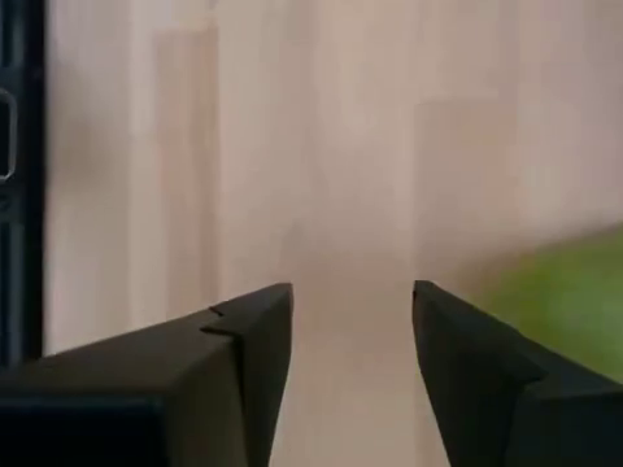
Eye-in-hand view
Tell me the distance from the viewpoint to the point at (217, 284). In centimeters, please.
20.3 centimeters
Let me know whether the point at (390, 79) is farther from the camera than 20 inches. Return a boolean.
false
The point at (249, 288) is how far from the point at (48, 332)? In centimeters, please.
10.7 centimeters
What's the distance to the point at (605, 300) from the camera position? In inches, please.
6.9 inches
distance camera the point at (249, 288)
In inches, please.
7.9 inches
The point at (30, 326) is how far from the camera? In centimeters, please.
20.9 centimeters
